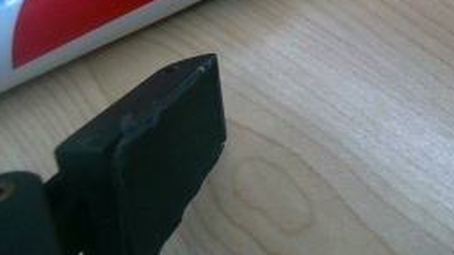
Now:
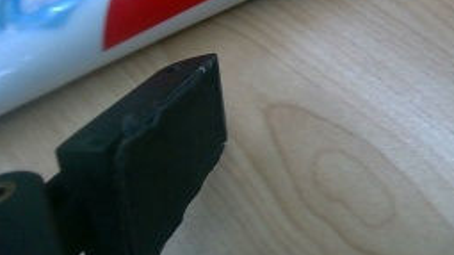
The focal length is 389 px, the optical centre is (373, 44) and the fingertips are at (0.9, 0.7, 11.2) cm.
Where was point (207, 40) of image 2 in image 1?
[133, 55]
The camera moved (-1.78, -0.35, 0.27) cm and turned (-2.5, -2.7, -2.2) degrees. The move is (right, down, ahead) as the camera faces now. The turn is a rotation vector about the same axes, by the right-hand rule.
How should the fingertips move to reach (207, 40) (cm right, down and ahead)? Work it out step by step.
Match in image 1: (133, 55)
Lens distortion: small
Corrected for the turn = (133, 55) rotated by (2.5, 2.7, 2.2) degrees = (158, 29)
Disparity in x = 158 - 207 = -49 px
Pixels from centre = 158 - 373 = -215 px
Depth = (focal length * move right - pixels from centre * move ahead) / disparity = (389 * (-1.78) - (-215) * 0.27) / (-49) = (-692.42 - (-58.05)) / (-49) = -634.37 / (-49) = 12.9 cm
Right of the camera = (x - centre x) * depth / focal length = (207 - 373) * 12.9 / 389 = -5.5 cm
Down from the camera = (y - centre y) * depth / focal length = (40 - 44) * 12.9 / 389 = -0.1 cm
Offset = (right, down, depth) - fingertips = (-5.5, -0.1, 12.9) - (0.9, 0.7, 11.2) = (-6.4, -0.8, 1.7) cm
Is that point where the fingertips would close? no
